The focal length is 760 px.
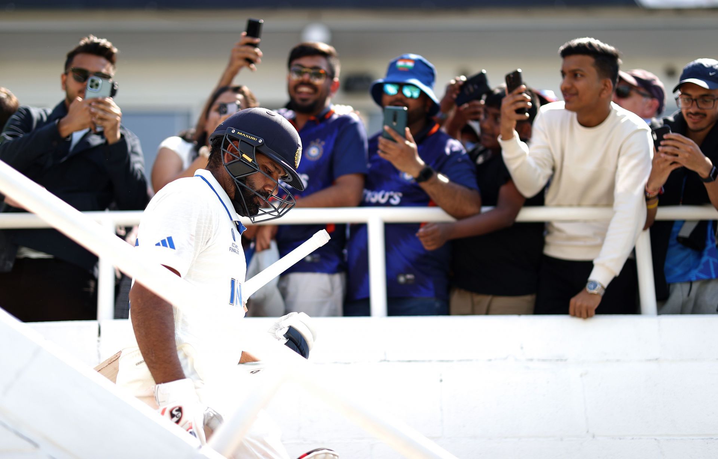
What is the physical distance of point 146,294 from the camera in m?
2.37

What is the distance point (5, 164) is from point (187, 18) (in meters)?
7.80

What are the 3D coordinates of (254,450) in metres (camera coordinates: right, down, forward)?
(-0.35, 0.73, 2.49)

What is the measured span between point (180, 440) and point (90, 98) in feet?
9.49

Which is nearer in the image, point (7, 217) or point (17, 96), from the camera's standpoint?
point (7, 217)

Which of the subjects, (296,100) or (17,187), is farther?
(296,100)

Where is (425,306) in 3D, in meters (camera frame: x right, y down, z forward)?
(0.39, 0.45, 4.39)

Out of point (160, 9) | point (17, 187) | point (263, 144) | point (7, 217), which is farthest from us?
point (160, 9)

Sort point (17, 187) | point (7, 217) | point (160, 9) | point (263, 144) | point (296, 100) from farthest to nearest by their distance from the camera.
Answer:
point (160, 9)
point (296, 100)
point (7, 217)
point (263, 144)
point (17, 187)

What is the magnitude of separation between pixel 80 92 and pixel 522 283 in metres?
2.94

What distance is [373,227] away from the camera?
14.0 feet

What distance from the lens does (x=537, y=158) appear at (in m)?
4.46

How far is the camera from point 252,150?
8.82ft

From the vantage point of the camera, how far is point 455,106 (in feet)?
17.8

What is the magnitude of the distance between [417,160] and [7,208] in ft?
8.00

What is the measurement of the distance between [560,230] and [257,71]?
6.39 metres

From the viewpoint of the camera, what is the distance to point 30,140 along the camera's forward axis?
14.0 feet

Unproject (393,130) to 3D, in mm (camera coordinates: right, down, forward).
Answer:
(199, -568, 4352)

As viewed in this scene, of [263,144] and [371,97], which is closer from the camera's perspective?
[263,144]

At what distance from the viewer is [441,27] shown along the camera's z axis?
31.4ft

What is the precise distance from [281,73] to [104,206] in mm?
5875

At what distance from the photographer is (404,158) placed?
4309 millimetres

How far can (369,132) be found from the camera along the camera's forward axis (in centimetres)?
975
